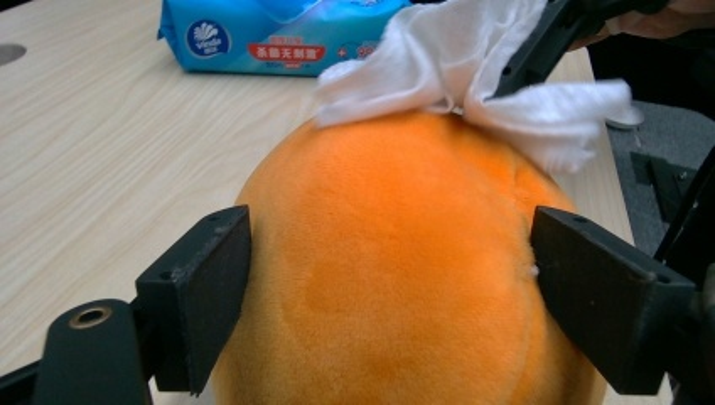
Prompt: How far is pixel [400, 43] from me, looking through this camera? (Unit: cm) Digits only.
Response: 11.3

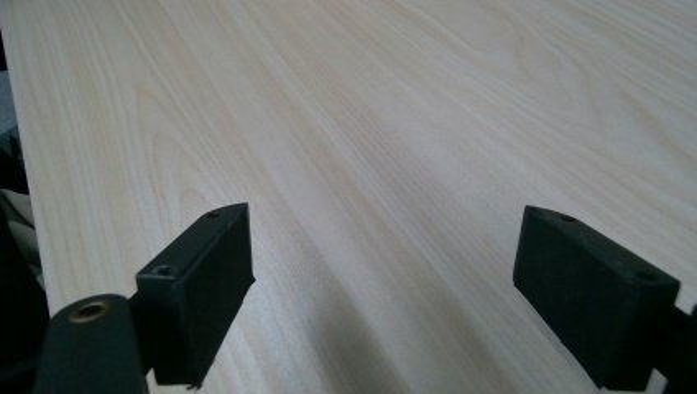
Prompt: How far is pixel [540, 115] from me, looking through this camera? (Unit: cm) Digits only.
Response: 15.8

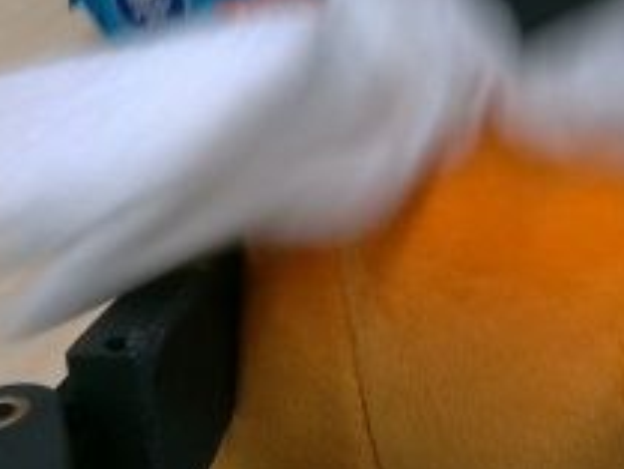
Prompt: How far is pixel [529, 464] from me, looking through this camera? (Unit: cm) Digits only.
Response: 7.0

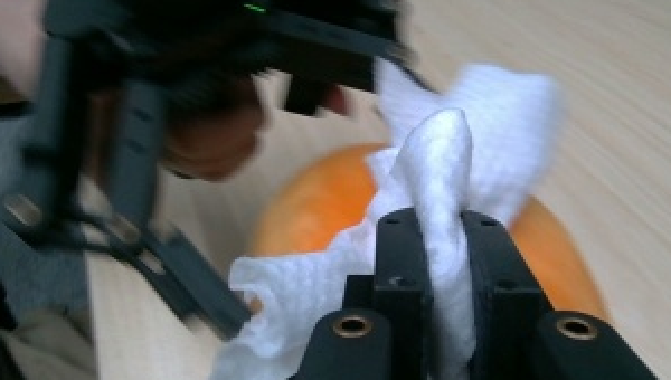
Prompt: How far is pixel [414, 59] from me, looking through this camera? (Unit: cm) Digits only.
Response: 40.2

